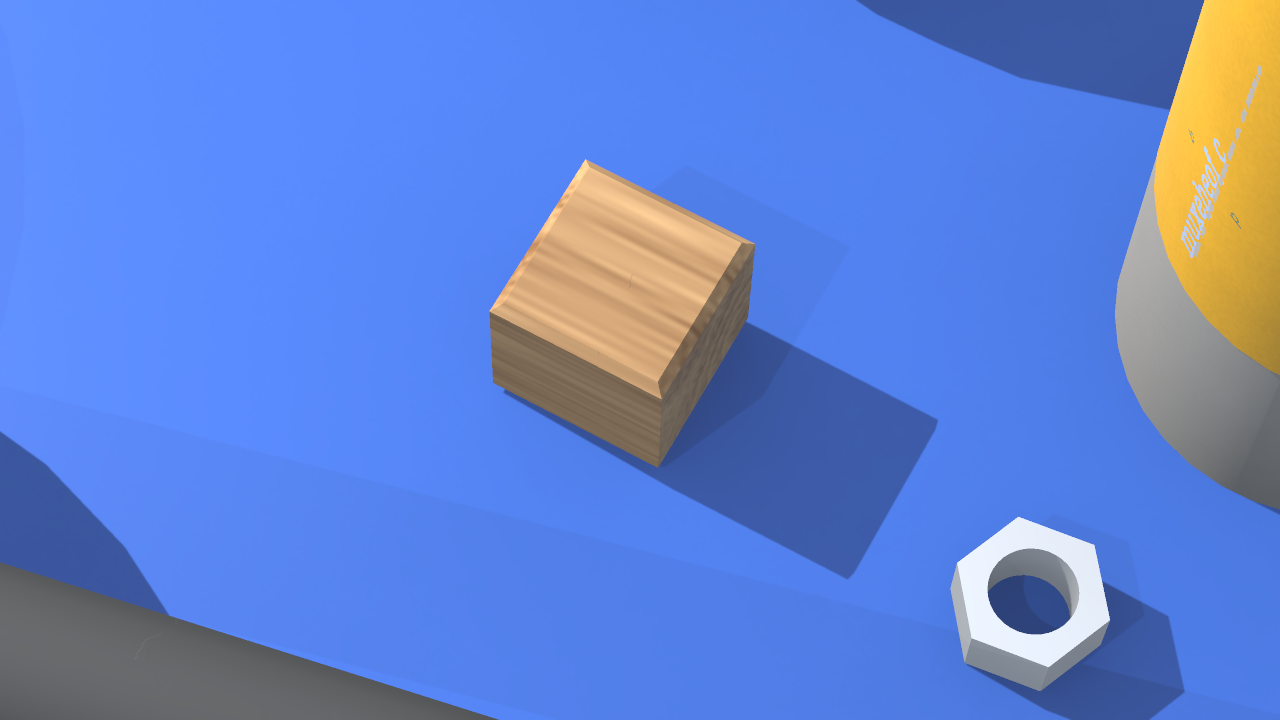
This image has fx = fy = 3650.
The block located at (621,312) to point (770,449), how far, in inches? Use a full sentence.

The actual distance between the block located at (621,312) and point (770,449) is close to 1.4 inches.

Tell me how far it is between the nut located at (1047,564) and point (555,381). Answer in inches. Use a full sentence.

Measured point to point, the nut located at (1047,564) and point (555,381) are 2.9 inches apart.

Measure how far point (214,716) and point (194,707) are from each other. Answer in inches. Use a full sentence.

Point (194,707) lies at a distance from point (214,716) of about 0.1 inches.

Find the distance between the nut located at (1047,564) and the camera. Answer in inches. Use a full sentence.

The z-distance from the camera to the nut located at (1047,564) is 19.9 inches.

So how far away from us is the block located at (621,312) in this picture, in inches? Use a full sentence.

In this image, the depth of the block located at (621,312) is roughly 19.6 inches.

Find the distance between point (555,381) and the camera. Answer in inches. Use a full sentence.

From where the picture was taken, point (555,381) is about 20.0 inches away.

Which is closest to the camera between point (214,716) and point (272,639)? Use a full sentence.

In this photo, of point (214,716) and point (272,639), the one closer to the camera is point (214,716).

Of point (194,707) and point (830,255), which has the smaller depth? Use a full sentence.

Measured from the camera, the closer of point (194,707) and point (830,255) is point (194,707).

